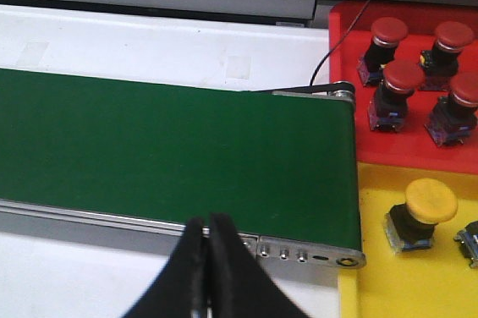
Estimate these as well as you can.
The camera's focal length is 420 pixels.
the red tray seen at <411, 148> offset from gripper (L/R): right by 213 mm
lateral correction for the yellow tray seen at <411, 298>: right
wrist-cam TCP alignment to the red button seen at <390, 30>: right by 191 mm; up by 19 mm
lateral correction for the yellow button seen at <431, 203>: right
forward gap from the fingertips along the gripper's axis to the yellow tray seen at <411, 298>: 186 mm
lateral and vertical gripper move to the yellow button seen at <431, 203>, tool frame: right by 170 mm; down by 91 mm
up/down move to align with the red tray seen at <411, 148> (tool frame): down by 98 mm
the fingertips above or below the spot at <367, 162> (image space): below
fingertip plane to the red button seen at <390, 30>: 358 mm
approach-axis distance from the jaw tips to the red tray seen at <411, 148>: 313 mm
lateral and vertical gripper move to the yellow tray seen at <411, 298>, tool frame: right by 169 mm; down by 182 mm
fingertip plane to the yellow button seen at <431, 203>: 186 mm
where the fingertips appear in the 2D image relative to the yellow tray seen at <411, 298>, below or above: above
